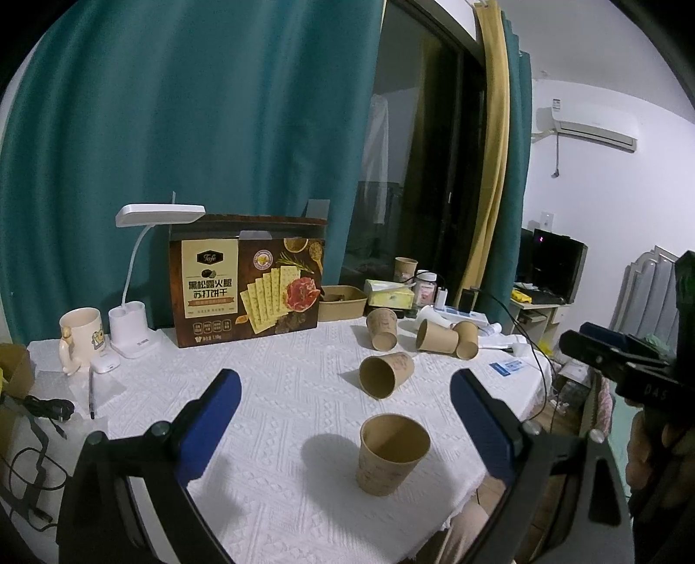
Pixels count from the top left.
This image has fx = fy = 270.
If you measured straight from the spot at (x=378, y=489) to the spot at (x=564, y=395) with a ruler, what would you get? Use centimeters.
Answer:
~203.8 cm
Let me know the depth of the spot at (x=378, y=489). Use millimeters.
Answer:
About 235 mm.
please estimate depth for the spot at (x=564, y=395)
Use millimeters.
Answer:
1378 mm, roughly.
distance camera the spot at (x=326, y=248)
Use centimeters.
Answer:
Approximately 69.7 cm.
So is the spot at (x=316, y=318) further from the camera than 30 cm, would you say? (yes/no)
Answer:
yes
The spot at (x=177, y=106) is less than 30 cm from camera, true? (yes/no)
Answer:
no
